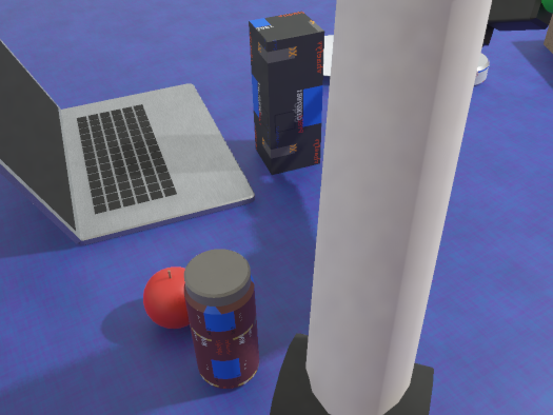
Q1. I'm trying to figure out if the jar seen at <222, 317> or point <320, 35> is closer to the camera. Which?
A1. the jar seen at <222, 317>

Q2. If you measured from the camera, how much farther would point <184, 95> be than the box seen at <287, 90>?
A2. about 241 mm

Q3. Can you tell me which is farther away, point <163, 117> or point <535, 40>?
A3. point <535, 40>

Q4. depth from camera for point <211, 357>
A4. about 508 mm

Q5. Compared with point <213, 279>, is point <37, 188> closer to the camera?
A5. no

